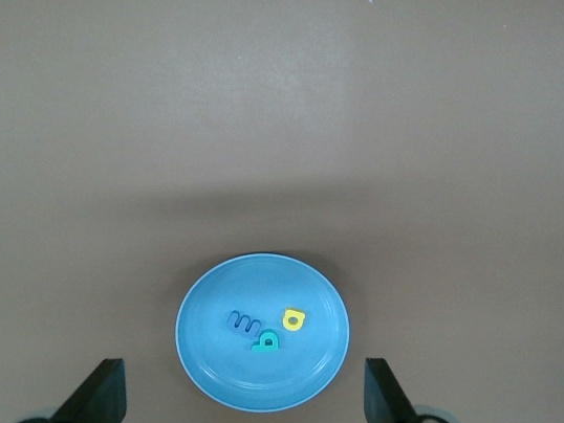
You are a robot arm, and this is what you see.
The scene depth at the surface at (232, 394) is 48 centimeters.
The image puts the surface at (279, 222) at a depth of 46 centimeters.
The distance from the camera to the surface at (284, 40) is 43 centimeters.
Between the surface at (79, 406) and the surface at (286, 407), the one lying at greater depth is the surface at (286, 407).
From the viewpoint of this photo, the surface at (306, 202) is 46 centimeters away.
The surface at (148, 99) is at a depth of 43 centimeters.
